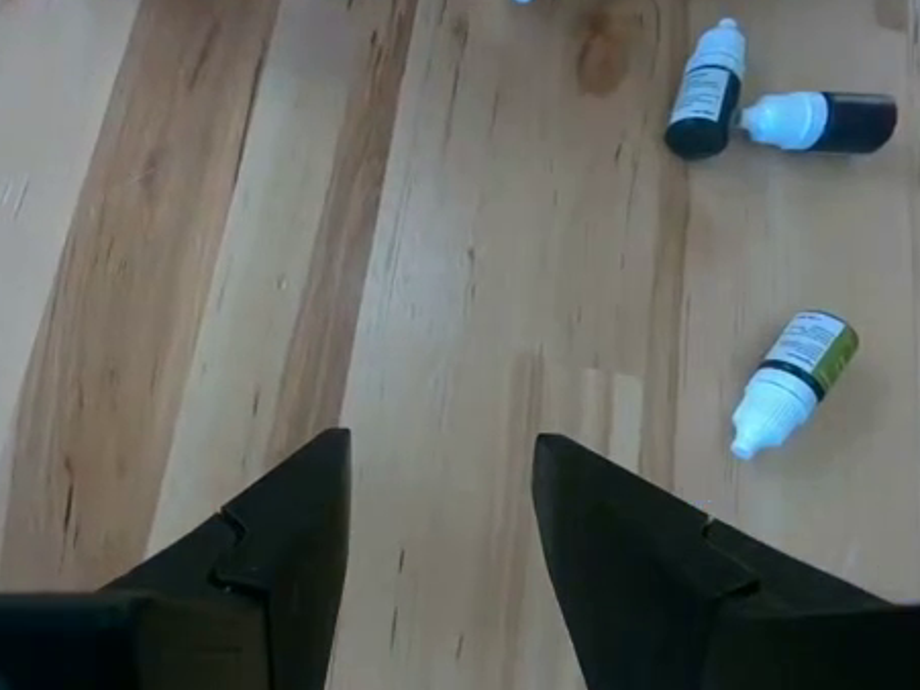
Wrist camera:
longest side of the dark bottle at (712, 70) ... 48 millimetres.
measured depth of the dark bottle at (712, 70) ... 205 millimetres.
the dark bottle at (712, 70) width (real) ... 17 millimetres.
